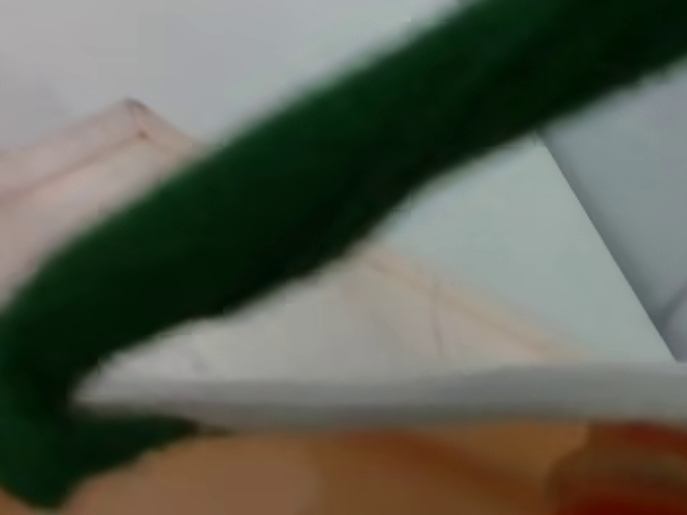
**How far back from the lens is the spot at (65, 26)? I need it in centimeters.**
43.7 cm.

**what is distance of the spot at (515, 253) to the camera
I need it in centimeters.**
45.2 cm.

**Given 30 cm, is the spot at (118, 18) nearer the camera than that? Answer yes or no.**
No.

**Camera-to-spot at (476, 255) range? I need it in centimeters.**
44.0 cm.

**Estimate the distance between the camera and the spot at (155, 98). I need it in centimeters.**
42.9 cm.

**depth of the spot at (668, 243)
I need it in centimeters.**
46.4 cm.

